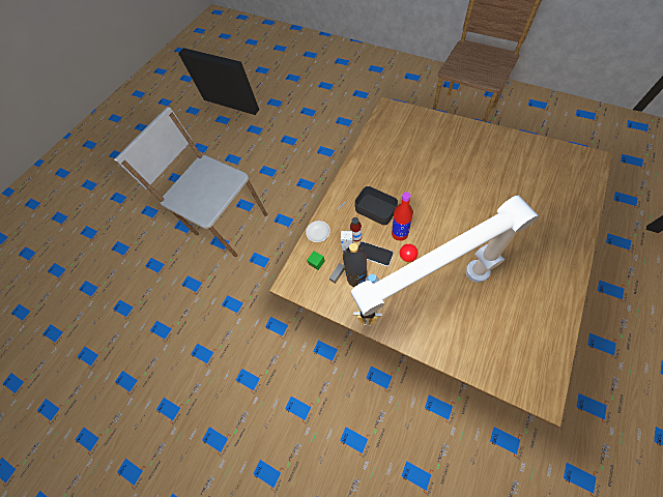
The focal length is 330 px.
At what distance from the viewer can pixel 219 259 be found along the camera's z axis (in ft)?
7.681

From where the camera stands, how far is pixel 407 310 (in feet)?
4.348

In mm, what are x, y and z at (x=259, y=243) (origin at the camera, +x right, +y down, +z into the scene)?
(-523, -34, 2360)

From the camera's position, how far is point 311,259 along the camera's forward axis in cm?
141.1

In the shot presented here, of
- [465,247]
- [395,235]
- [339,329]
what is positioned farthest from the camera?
[339,329]

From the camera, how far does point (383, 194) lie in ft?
4.958

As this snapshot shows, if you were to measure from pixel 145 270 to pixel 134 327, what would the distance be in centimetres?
41.3

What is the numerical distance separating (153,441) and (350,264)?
5.481 ft

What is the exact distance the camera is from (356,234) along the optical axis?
1419 mm

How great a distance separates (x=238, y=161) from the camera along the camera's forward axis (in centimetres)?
272.5

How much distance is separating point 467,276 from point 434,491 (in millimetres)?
1139

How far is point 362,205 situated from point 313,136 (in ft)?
4.720

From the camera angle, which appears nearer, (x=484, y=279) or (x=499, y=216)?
(x=499, y=216)

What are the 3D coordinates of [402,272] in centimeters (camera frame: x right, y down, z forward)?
(19.9, 6.8, 91.0)

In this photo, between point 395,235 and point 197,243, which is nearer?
point 395,235

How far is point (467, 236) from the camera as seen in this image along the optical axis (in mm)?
895

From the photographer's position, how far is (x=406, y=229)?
1371 millimetres

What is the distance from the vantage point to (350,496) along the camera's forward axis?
166.2 centimetres

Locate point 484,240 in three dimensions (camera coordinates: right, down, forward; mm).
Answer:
(419, -21, 893)

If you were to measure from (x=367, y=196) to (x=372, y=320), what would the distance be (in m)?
0.694

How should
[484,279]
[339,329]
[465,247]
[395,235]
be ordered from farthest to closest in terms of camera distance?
1. [339,329]
2. [395,235]
3. [484,279]
4. [465,247]

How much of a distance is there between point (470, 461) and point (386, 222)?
1.313 m
